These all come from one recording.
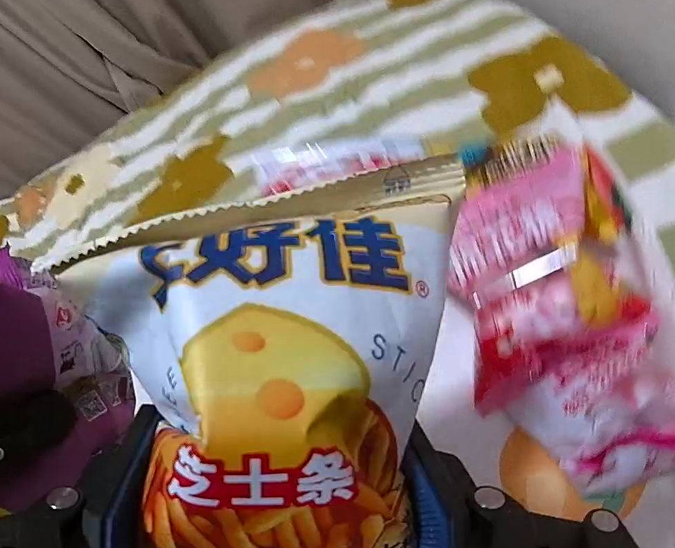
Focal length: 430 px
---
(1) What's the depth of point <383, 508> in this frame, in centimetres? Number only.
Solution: 7.6
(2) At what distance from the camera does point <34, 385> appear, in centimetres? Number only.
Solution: 11.7
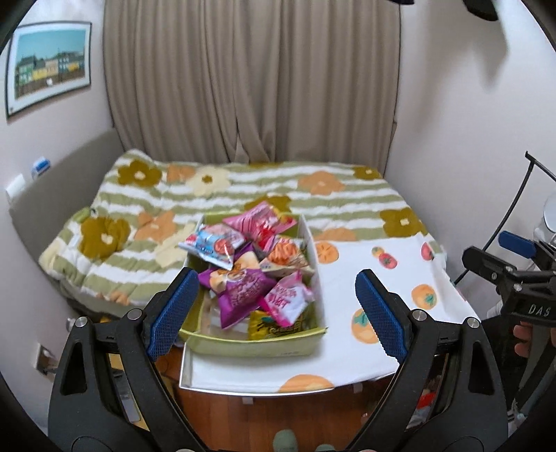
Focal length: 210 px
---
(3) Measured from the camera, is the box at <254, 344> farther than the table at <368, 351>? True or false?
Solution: false
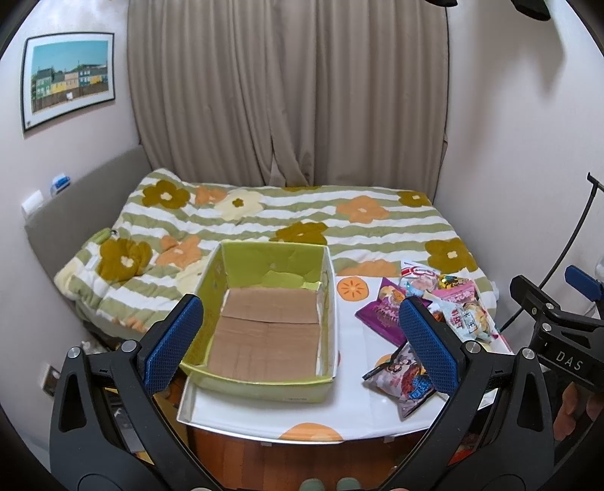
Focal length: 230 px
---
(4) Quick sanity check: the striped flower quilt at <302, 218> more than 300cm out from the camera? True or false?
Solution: false
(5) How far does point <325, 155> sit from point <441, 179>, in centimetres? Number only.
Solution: 82.2
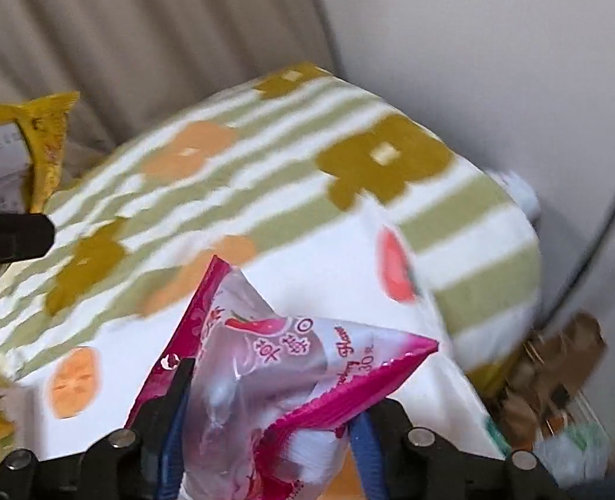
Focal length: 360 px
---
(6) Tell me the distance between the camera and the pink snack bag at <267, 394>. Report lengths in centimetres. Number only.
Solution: 8.9
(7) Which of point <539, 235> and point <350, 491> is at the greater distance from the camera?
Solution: point <539, 235>
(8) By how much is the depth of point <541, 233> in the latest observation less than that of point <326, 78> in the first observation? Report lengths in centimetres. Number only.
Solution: 11.5
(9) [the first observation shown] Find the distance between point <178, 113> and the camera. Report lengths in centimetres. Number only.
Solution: 99.8
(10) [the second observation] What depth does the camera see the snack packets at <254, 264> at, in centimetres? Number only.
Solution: 36.4
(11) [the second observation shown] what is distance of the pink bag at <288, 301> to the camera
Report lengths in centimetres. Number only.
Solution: 32.6
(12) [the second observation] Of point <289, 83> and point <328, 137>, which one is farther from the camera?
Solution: point <328, 137>
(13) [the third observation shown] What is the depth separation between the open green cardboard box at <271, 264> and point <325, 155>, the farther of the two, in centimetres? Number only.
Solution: 94.1
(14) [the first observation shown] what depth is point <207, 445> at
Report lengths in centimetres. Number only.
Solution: 6.8
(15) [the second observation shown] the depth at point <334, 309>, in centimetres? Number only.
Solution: 44.3
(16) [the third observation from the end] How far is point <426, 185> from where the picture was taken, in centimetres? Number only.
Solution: 109.0
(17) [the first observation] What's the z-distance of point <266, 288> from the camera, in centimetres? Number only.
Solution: 7.9
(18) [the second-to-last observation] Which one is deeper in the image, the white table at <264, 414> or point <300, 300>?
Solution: point <300, 300>
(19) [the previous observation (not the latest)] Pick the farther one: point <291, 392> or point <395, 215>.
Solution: point <395, 215>
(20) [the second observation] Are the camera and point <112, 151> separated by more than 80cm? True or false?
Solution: true
